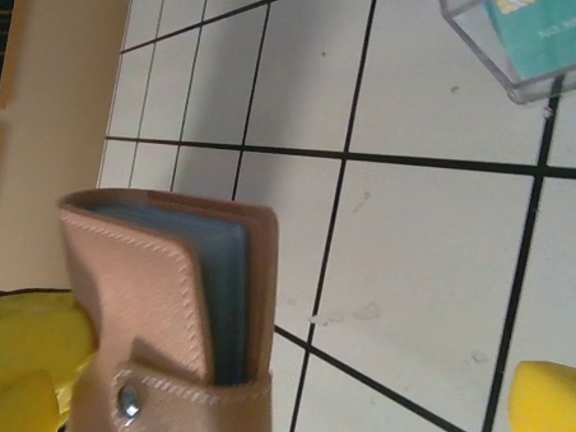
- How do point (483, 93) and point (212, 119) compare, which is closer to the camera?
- point (483, 93)
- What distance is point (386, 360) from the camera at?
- 22.1 cm
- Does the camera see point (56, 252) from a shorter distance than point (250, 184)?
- nope
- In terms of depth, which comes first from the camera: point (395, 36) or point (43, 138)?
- point (395, 36)
